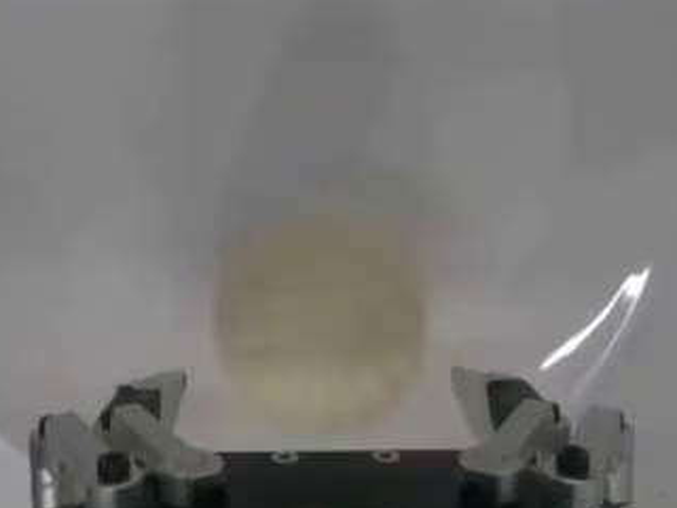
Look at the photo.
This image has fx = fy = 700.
Would the baozi seen at (320, 322) make it through a 5 centimetres-wide passage? No
How far away from the viewer does the baozi seen at (320, 322) sit (cm)? About 27.0 centimetres
